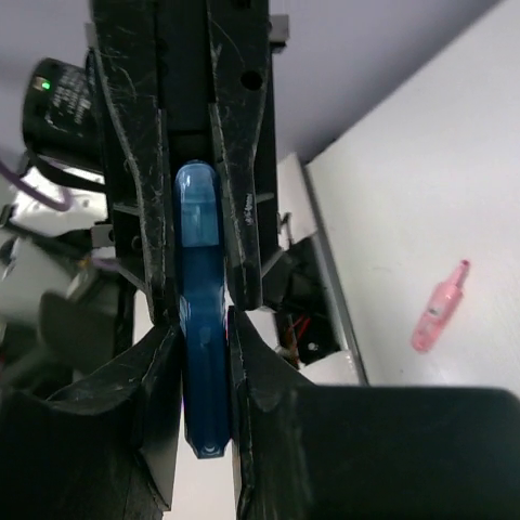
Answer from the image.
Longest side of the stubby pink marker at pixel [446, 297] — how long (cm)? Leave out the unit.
11.7

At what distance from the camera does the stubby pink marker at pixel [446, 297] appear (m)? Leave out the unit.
0.483

